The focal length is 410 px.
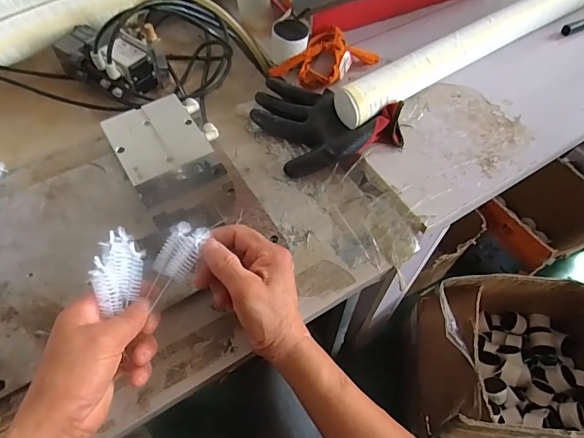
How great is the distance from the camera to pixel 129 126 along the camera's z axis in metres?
0.501

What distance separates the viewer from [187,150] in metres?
0.482

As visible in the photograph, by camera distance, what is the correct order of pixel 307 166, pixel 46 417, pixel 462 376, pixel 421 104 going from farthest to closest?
pixel 462 376 > pixel 421 104 > pixel 307 166 > pixel 46 417

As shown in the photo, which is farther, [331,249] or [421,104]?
[421,104]

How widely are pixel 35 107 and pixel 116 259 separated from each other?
35.8 centimetres

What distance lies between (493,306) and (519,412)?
0.259 m

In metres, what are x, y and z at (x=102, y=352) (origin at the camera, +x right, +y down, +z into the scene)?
(-0.144, 0.102, 0.313)

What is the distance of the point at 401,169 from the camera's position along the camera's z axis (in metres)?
0.504

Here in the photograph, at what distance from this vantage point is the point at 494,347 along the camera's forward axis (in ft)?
3.201

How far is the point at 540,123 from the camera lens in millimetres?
551

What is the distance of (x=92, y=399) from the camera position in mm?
307

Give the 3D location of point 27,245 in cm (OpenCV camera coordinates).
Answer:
(-28.9, 3.0, 46.2)

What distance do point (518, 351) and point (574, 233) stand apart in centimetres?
38.4

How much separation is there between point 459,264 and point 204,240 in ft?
3.320

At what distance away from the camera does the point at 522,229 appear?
997 mm

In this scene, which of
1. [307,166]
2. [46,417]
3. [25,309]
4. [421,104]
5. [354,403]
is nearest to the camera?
[46,417]

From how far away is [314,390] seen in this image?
0.343 metres

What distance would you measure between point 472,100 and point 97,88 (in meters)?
0.534

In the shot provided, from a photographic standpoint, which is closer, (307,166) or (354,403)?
(354,403)

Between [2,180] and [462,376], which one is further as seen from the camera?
[462,376]

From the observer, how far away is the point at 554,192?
1129mm

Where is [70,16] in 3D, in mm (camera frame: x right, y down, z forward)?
(-298, -273, 587)

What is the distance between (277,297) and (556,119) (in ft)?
1.543
